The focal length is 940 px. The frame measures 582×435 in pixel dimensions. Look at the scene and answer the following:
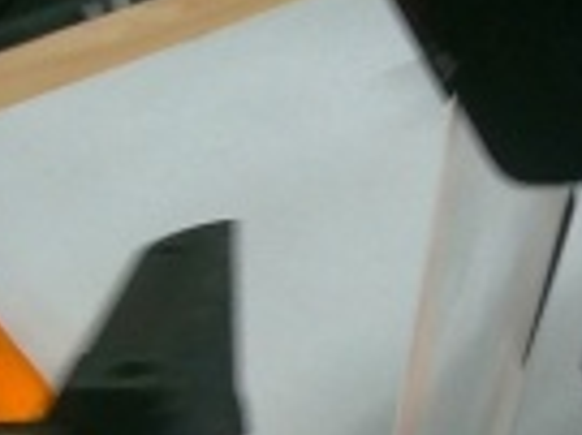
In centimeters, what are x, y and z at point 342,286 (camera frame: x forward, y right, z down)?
(29.5, 1.7, 2.2)

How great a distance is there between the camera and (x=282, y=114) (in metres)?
0.39

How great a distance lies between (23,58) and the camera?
1.603 feet

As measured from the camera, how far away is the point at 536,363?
0.856 feet

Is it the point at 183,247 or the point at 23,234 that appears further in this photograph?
the point at 23,234

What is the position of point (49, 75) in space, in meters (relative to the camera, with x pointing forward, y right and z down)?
(0.473, -0.119, -0.070)

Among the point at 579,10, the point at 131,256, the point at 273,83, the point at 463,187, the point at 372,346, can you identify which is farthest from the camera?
the point at 273,83

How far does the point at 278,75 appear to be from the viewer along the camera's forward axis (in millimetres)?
414

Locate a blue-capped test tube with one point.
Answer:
(467, 376)

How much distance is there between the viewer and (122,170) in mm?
358

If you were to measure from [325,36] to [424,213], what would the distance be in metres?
0.15

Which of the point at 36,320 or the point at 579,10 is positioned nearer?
the point at 579,10

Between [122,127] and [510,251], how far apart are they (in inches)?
12.25

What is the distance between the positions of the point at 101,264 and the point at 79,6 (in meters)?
1.83

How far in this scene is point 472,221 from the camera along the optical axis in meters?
0.09

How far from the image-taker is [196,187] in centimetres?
34.6

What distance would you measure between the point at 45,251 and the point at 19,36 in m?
1.73

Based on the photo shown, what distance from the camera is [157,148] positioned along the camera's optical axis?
369 mm
